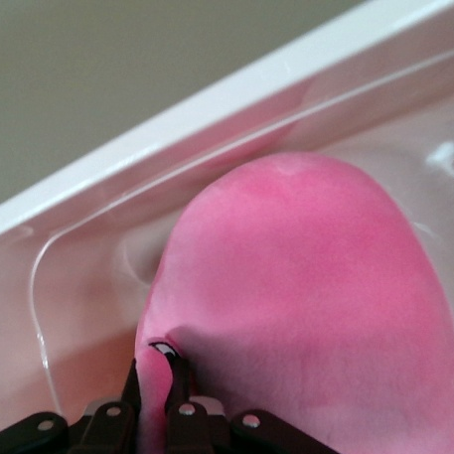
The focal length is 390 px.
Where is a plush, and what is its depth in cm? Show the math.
Position in the image: (296, 290)
Opposite edges: (143, 314), (450, 314)
Size in the image = 450 - 143 = 307 px
Real size: about 13.7 cm
Depth = focal length * real size / size in the image = 390 * 13.7 / 307 = 17.4 cm
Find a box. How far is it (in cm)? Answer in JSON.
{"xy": [388, 89], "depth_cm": 15.7}
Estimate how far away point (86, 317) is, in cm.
26.8
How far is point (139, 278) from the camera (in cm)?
30.2
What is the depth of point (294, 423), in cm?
14.8
